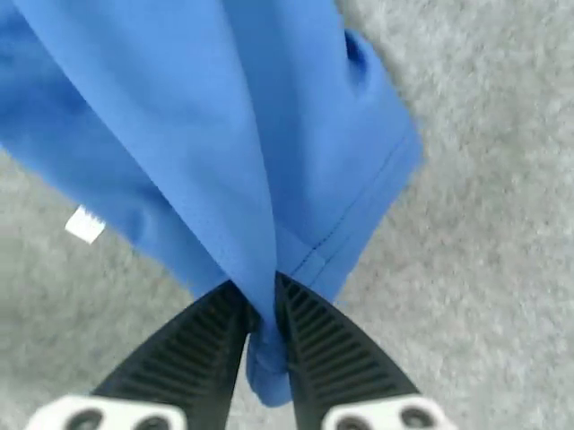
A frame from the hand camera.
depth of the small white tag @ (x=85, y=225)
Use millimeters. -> About 205 millimeters
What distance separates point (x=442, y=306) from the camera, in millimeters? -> About 266 millimeters
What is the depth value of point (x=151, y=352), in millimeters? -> About 90 millimeters
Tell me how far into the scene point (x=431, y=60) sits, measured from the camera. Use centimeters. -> About 20.8 centimeters
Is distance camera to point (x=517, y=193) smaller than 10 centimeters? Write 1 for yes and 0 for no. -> 0
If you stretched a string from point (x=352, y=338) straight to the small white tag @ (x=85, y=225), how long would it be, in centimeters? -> About 15.9 centimeters
